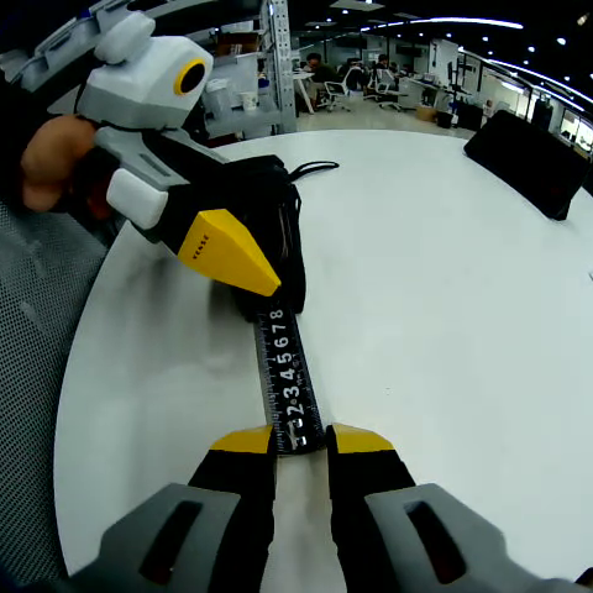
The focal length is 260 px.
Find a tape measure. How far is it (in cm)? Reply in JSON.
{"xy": [293, 413], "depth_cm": 11.6}
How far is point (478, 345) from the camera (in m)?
0.142
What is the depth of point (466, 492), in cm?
8.9
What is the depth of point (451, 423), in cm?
11.6
